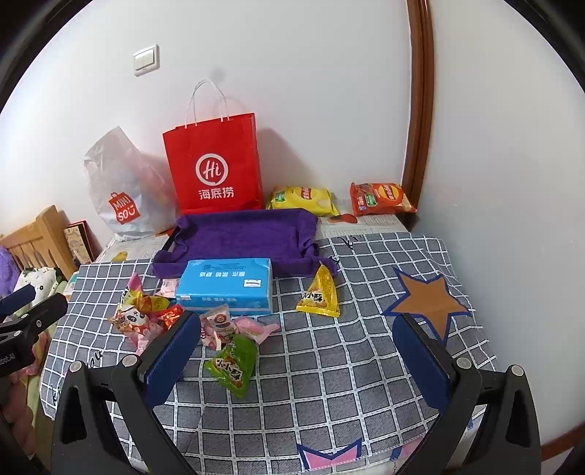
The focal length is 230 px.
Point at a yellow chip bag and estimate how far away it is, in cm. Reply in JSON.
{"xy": [304, 199], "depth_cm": 59.4}
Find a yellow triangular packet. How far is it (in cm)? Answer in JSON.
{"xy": [320, 298], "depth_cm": 35.0}
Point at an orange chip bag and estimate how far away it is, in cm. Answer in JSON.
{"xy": [380, 199], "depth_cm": 60.8}
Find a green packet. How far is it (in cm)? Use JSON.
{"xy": [234, 365], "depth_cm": 25.0}
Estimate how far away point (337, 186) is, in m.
0.678
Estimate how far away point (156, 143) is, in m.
0.524
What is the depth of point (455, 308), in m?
0.334
